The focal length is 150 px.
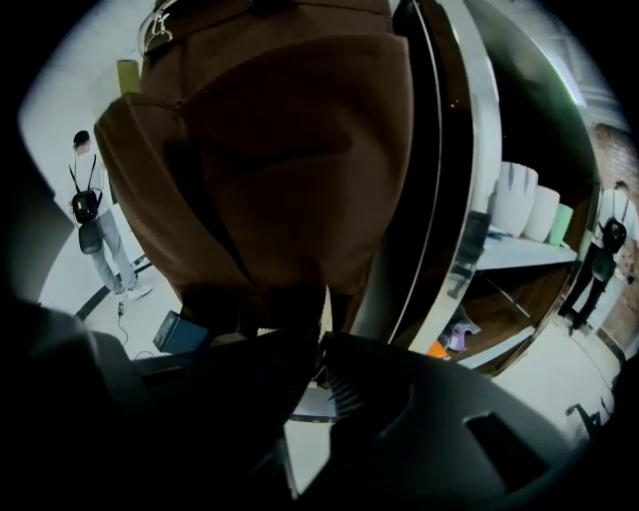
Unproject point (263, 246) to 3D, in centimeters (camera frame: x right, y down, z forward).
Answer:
(-4.1, -0.5, 10.3)

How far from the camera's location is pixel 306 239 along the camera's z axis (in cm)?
8.2

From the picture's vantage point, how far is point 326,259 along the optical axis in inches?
4.17

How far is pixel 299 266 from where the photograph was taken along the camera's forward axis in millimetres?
108

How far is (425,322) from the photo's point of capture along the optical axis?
0.360ft

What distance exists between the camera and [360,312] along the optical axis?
0.132 metres

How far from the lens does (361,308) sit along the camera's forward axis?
0.432 ft

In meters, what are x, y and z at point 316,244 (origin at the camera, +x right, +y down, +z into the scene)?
(-0.003, -0.006, 0.091)

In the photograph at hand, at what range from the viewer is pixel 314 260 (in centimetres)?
10.6

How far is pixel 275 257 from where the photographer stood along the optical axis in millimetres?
106

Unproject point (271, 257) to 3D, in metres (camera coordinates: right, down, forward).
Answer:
(-0.037, 0.003, 0.106)

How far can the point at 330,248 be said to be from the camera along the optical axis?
0.094m
